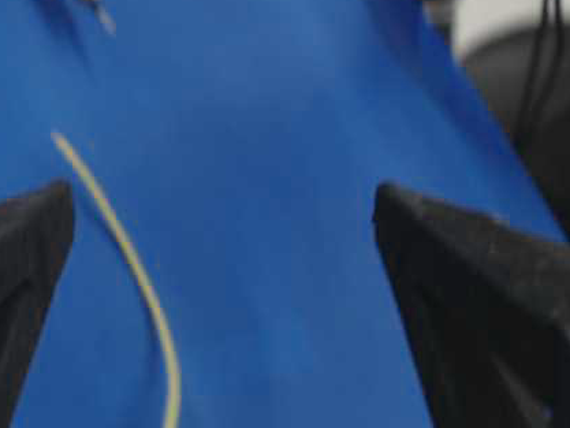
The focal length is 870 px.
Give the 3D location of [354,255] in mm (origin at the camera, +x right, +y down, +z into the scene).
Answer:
(26, 15, 333)

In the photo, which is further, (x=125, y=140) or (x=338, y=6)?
(x=338, y=6)

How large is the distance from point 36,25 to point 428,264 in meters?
0.27

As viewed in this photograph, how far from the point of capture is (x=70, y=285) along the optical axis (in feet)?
0.95

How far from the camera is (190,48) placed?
1.213 ft

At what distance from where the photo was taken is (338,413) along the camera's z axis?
0.29 meters

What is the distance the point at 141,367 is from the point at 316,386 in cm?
6.0

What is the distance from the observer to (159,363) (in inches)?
11.26

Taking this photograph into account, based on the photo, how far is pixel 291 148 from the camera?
0.35 m

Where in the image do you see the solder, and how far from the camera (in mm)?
(149,293), 295 mm

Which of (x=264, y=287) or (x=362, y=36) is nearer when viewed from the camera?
(x=264, y=287)

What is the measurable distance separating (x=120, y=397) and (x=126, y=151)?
0.10 m

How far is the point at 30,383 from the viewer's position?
0.884 ft

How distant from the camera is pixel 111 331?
28.6 centimetres

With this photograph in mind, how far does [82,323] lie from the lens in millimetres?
285

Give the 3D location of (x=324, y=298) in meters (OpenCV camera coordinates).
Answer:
(0.014, 0.030, 0.318)

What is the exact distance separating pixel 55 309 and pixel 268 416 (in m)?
0.08

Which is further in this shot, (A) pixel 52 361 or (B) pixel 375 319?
(B) pixel 375 319
